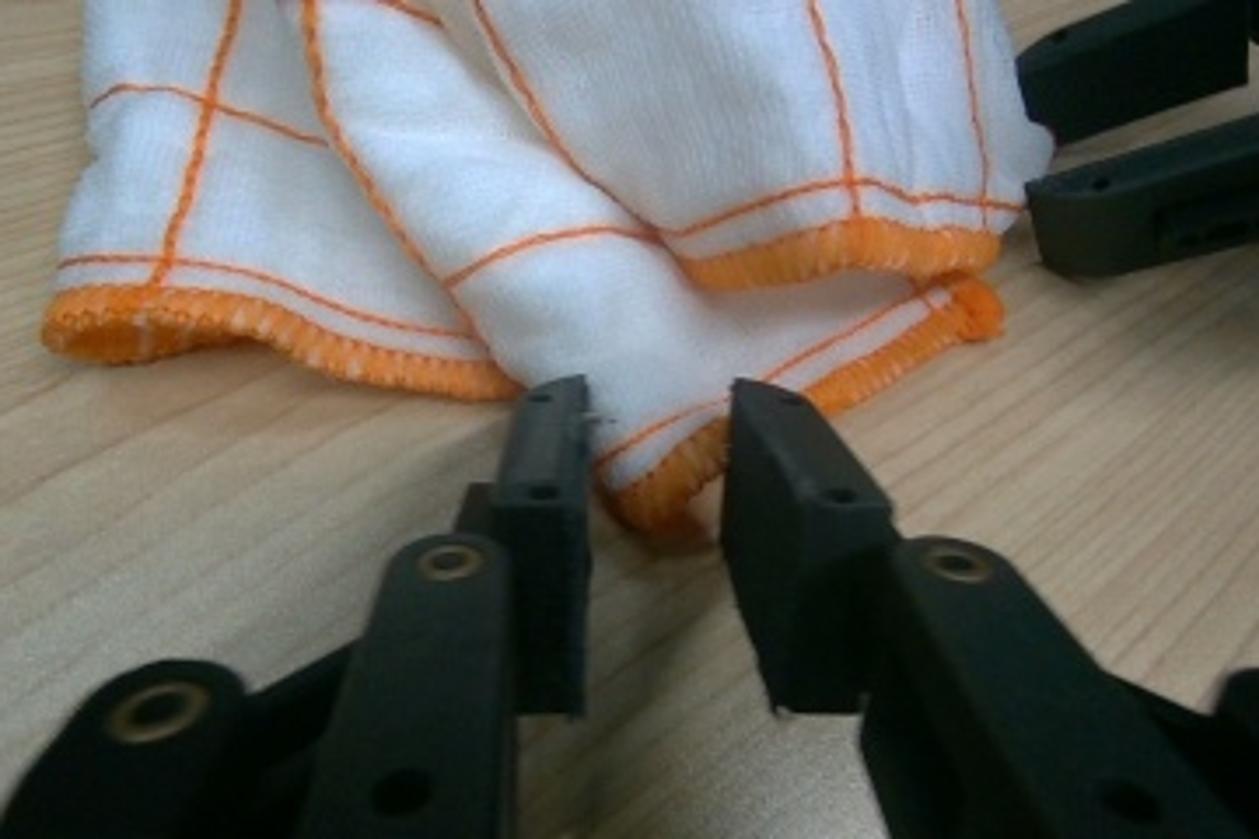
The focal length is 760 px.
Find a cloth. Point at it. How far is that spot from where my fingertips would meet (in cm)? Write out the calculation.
Where the fingertips would meet: pixel (655, 433), depth ≈ 11.2 cm
Cloth: pixel (582, 159), depth ≈ 11.2 cm
Ahead = object depth − fingertip depth = 11.2 − 11.2 = 0.0 cm
Right of the fingertips ≈ -1.1 cm
Down from the fingertips ≈ -4.1 cm
Total distance = √(ahead² + right² + down²) = √(0.0² + (-1.1)² + (-4.1)²) = 4.2 cm
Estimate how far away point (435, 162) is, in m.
0.109
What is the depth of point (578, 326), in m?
0.109
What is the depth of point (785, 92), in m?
0.100
